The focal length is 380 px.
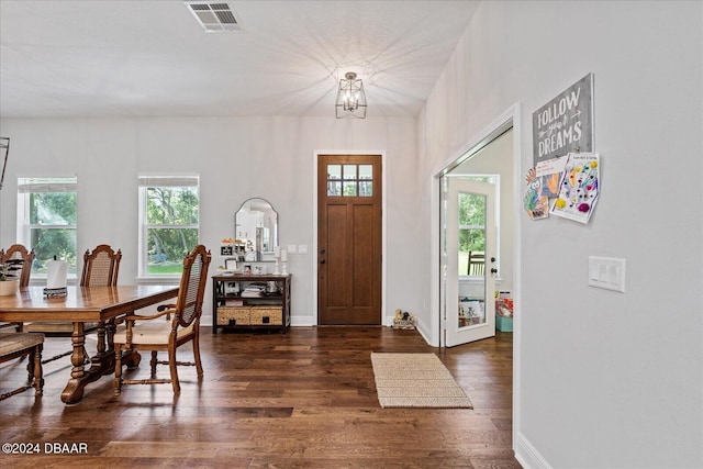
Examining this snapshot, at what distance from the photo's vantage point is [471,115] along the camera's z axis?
293cm

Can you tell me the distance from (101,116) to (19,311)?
375 centimetres

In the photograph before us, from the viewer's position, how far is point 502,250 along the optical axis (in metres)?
5.39

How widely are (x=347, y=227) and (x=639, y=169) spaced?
14.0 ft

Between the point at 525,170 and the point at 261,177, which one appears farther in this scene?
the point at 261,177

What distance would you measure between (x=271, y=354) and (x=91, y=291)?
1.77 metres

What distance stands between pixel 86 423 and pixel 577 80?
11.0 feet

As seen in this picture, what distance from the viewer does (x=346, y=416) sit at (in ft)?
8.34

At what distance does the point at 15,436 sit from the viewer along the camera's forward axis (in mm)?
2311

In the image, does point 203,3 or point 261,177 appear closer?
point 203,3

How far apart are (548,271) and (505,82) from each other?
3.84ft

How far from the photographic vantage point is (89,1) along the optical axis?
2777mm

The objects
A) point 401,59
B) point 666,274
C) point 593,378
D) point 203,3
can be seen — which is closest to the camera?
point 666,274

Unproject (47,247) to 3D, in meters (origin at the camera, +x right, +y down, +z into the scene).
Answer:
(-4.33, 0.19, 5.43)

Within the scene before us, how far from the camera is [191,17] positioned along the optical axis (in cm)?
300

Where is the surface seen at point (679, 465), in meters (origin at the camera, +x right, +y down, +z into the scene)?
(0.93, 0.66, 1.08)

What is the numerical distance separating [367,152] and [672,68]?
14.4 ft

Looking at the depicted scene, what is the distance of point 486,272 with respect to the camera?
457 cm

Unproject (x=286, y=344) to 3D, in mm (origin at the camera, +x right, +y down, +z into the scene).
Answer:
(-750, 1261, 4375)

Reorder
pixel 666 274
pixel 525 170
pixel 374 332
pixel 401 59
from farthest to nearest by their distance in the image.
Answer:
pixel 374 332 → pixel 401 59 → pixel 525 170 → pixel 666 274

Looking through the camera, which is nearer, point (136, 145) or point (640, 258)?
point (640, 258)

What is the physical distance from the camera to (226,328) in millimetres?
5020

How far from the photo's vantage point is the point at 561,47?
1661 millimetres
